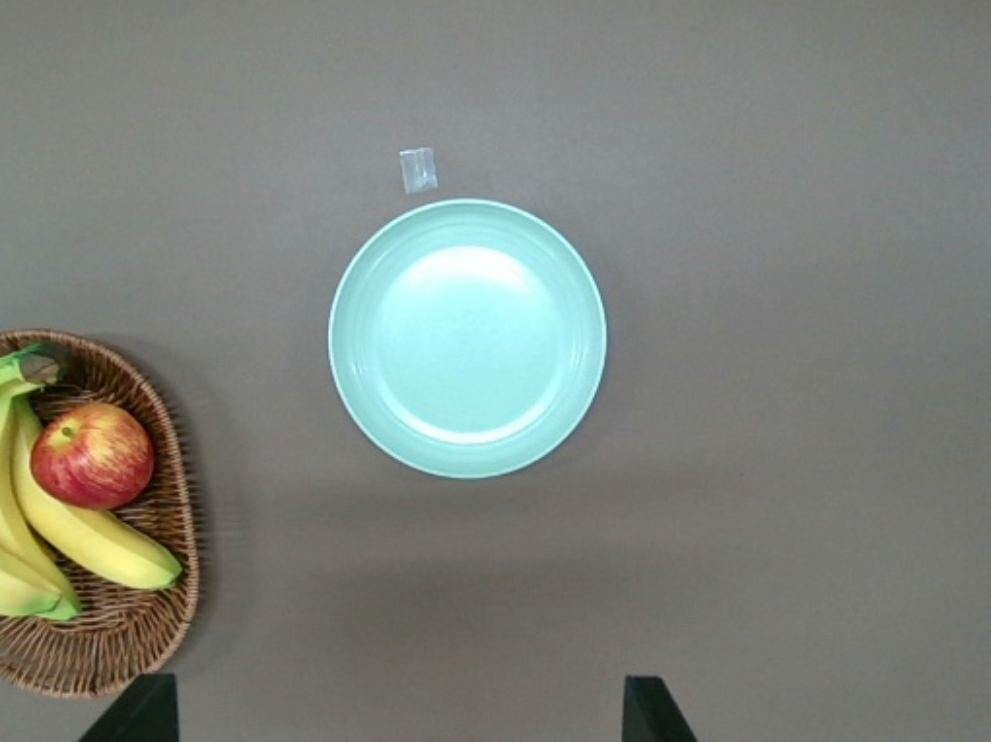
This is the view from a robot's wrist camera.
Query: For alignment with the pale mint-green plate near (469,311), would you move the gripper left or right?
Result: Right.
Query: From the wrist camera, does the red apple near (92,457) show up left or right of the gripper?
Result: Left.
Query: How far does the TCP still need to travel forward to reach the level of the red apple near (92,457)?
Result: 35.1 cm.
Query: How far does the hand have to reach forward to get level with the pale mint-green plate near (469,311)?
Result: 39.8 cm.
